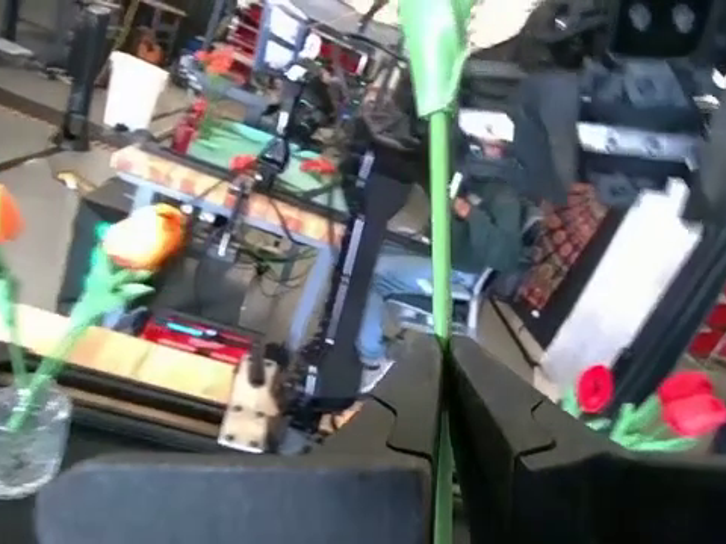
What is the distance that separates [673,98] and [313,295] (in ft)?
4.917

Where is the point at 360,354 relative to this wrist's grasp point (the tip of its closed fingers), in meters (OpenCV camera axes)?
(-0.021, 0.077, 0.472)

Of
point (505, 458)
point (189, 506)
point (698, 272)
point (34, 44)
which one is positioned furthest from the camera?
point (34, 44)

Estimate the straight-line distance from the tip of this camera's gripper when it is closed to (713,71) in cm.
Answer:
21.5

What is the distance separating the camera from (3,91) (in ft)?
13.365

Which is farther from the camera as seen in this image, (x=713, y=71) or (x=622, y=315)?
(x=622, y=315)

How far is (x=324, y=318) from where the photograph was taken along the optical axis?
1.891 feet

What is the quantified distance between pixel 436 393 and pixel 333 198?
1.777 meters

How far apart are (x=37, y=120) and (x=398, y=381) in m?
4.966

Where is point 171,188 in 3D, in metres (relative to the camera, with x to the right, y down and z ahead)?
(-0.584, -0.257, 1.551)

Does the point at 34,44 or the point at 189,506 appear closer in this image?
the point at 189,506

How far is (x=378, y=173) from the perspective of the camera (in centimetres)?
52.4

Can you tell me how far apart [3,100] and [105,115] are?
2.410ft

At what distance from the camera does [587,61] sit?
231mm

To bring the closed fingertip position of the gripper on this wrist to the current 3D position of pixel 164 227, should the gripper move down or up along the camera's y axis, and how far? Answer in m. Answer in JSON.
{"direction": "up", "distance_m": 0.051}

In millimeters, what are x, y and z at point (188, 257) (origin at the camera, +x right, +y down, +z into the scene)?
(-858, -70, 2491)

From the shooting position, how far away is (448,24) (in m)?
0.099

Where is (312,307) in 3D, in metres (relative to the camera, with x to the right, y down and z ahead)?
(-0.170, 0.122, 1.692)

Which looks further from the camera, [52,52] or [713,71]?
[52,52]

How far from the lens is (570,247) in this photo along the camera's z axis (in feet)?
11.280

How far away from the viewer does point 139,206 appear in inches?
61.22

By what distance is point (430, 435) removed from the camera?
0.063 m

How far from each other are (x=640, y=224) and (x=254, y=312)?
7.542 ft

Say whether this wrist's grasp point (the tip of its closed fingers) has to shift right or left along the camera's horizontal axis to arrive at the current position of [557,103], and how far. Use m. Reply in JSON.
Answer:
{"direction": "right", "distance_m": 0.075}

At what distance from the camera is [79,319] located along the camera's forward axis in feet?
1.252

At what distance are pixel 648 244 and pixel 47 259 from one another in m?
3.172

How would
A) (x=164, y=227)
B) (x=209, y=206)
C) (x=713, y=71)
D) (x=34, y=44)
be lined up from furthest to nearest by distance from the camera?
(x=34, y=44), (x=209, y=206), (x=164, y=227), (x=713, y=71)
